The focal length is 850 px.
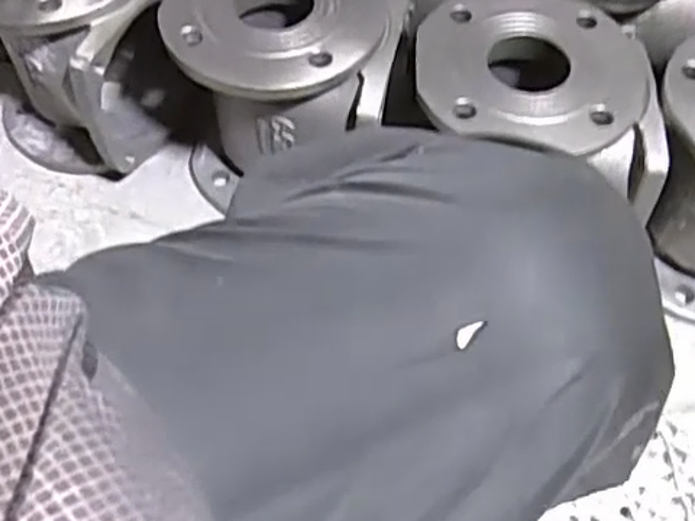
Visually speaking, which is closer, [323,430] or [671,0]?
[323,430]

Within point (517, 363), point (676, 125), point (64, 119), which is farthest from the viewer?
point (64, 119)

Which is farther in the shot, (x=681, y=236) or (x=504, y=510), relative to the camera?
(x=681, y=236)

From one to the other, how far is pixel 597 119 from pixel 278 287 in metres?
0.42

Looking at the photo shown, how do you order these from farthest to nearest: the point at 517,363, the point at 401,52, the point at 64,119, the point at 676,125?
the point at 64,119 → the point at 401,52 → the point at 676,125 → the point at 517,363

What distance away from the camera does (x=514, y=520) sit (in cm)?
27.5

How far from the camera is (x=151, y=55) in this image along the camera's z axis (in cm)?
87.5

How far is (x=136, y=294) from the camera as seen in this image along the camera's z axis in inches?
10.97

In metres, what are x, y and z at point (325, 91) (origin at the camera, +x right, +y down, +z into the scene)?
(-0.017, -0.131, 0.656)

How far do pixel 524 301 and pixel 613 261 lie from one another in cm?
3.5

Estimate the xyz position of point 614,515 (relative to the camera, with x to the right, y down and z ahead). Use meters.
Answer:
(0.144, 0.137, 0.462)

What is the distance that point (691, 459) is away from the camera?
47.7 centimetres

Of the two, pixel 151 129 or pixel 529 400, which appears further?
pixel 151 129

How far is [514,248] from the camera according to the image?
0.25 metres

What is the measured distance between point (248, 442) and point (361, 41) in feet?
1.47

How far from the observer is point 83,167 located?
816 millimetres

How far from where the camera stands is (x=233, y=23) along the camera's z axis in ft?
2.22

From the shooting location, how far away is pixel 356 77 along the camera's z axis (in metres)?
0.64

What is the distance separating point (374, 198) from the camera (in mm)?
275

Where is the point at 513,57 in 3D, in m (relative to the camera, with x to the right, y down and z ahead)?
(0.132, -0.162, 0.662)

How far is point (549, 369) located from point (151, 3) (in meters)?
0.55

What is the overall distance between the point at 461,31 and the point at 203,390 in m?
0.47

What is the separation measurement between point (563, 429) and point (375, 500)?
0.195 ft
